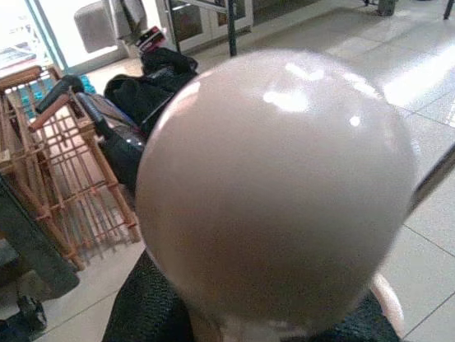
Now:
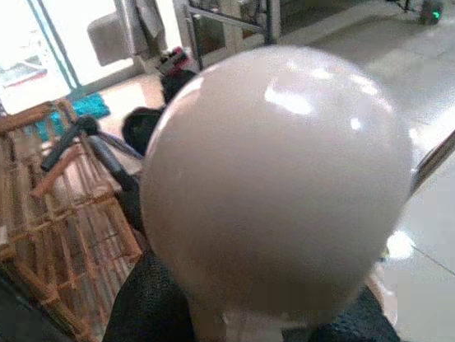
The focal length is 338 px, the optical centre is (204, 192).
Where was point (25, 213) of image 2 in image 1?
[23, 141]
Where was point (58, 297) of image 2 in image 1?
[49, 215]
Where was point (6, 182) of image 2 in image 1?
[7, 124]
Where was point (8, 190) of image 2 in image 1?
[9, 129]
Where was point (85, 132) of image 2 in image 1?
[73, 90]
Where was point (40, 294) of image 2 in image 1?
[35, 210]
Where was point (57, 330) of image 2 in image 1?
[48, 242]
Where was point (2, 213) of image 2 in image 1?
[5, 143]
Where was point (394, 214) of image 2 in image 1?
on the gripper
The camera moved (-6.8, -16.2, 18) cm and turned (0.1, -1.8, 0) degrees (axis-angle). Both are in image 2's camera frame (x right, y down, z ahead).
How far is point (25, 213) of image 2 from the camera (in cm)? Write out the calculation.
Match in image 1: (23, 141)
Lens distortion: small
Corrected for the turn = (23, 141) rotated by (-0.1, 1.8, 0) degrees = (36, 142)
Parallax in y = 142 - 213 = -71 px
Pixels from centre = 142 - 192 = -50 px
Depth = (focal length * move down - pixels from centre * move ahead) / parallax = (338 * (-16.2) - (-50) * 18) / (-71) = (-5475.6 - (-900)) / (-71) = -4575.6 / (-71) = 64.4 cm
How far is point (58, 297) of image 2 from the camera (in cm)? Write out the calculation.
Match in image 1: (49, 215)
Lens distortion: small
Corrected for the turn = (49, 215) rotated by (-0.1, 1.8, 0) degrees = (62, 215)
Parallax in y = 215 - 297 = -82 px
Pixels from centre = 215 - 192 = 23 px
Depth = (focal length * move down - pixels from centre * move ahead) / parallax = (338 * (-16.2) - 23 * 18) / (-82) = (-5475.6 - 414) / (-82) = -5889.6 / (-82) = 71.8 cm
